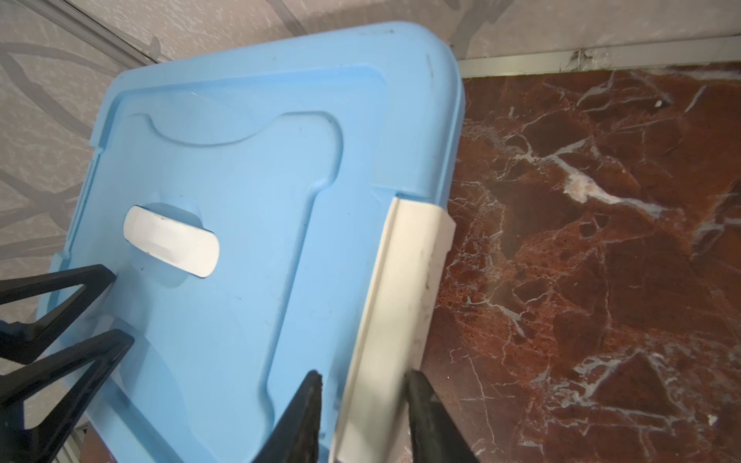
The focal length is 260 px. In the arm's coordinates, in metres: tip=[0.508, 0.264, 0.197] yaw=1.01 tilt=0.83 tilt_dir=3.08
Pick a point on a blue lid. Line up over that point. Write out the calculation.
Blue lid: at (268, 143)
Going straight down, the gripper lands at: (359, 381)
Offset right in the image: about -0.052 m
Offset up in the image: about 0.103 m
Image right, in the arm's axes = (cos(yaw), sin(yaw)) = (cos(1.01), sin(1.01)) = (0.532, 0.847)
Image up, in the arm's axes = (-sin(yaw), cos(yaw)) = (-0.847, 0.532)
Move = offset right * image right + offset up * image up = -0.052 * (0.532, 0.847) + 0.103 * (-0.847, 0.532) = (-0.115, 0.011) m
Goal = tip + move = (0.508, 0.264) + (-0.115, 0.011) = (0.393, 0.275) m
Length of the move = sqrt((-0.115)^2 + 0.011^2) = 0.116 m
Lined up to begin with (within 0.02 m)? 0.116 >= 0.02, so no
